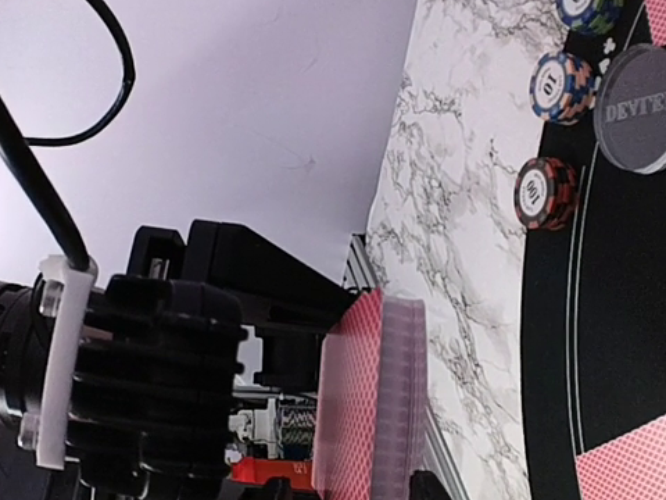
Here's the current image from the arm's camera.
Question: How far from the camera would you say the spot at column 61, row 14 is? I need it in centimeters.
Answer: 49.5

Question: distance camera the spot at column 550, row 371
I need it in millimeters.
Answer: 244

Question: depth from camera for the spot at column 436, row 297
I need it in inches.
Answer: 16.1

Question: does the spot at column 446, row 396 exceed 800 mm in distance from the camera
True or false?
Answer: false

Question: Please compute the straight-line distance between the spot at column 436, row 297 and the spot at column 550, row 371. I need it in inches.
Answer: 6.8

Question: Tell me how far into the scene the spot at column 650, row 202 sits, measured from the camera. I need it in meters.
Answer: 0.181

